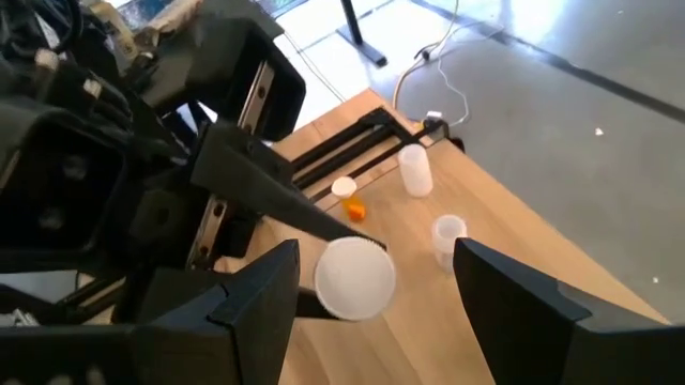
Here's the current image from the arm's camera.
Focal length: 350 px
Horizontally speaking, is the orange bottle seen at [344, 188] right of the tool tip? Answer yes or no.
no
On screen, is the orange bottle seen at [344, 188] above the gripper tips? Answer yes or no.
yes
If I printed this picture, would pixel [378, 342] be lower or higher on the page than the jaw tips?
lower
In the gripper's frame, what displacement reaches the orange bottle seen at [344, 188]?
left by 17 mm; down by 77 mm; forward by 269 mm
